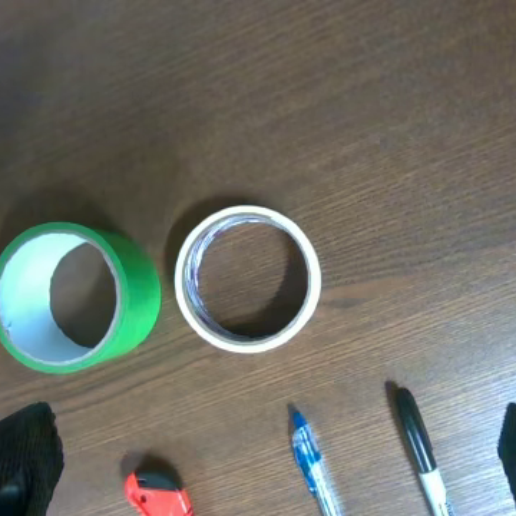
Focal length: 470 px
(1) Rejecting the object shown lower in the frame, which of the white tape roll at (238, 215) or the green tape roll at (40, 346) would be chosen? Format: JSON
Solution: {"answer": "the white tape roll"}
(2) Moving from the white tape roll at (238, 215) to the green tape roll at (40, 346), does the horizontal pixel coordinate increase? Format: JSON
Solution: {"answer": "no"}
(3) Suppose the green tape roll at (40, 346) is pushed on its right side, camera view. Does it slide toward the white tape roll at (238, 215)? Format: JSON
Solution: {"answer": "no"}
